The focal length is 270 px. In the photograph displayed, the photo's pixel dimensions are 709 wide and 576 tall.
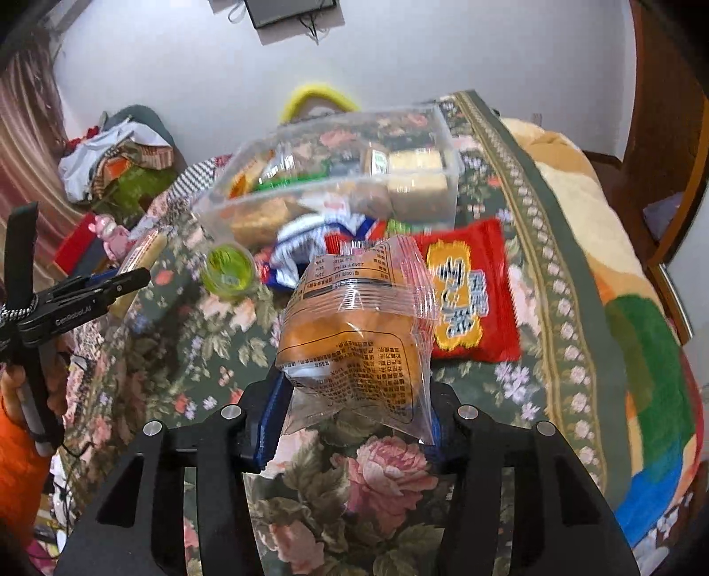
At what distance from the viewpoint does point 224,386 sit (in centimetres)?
18.8

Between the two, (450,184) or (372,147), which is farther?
(372,147)

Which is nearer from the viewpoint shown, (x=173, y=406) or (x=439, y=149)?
(x=173, y=406)

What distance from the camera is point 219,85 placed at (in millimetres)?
1014

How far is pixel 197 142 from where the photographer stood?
1.28m

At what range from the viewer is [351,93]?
111.0 centimetres

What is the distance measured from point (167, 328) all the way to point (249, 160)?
238 millimetres

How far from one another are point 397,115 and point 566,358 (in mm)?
297

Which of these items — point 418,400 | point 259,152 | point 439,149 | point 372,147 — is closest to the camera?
point 418,400

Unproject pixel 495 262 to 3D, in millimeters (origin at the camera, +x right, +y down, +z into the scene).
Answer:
(90, -19, 149)

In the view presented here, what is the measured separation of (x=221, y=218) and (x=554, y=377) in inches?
11.98

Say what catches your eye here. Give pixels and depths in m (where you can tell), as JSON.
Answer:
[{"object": "green jelly cup", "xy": [228, 270], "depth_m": 0.239}, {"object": "red snack bag", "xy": [470, 288], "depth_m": 0.147}, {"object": "blue-white bag", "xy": [310, 248], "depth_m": 0.188}, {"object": "clear-wrapped orange bun", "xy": [355, 341]}]

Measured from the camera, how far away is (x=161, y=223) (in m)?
0.84

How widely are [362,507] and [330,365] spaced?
9.5cm

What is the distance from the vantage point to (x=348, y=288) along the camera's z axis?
0.09m

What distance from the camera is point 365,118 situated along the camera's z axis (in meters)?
0.28

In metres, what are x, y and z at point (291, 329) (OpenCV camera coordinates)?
(-0.019, 0.012, 0.092)

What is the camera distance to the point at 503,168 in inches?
10.40
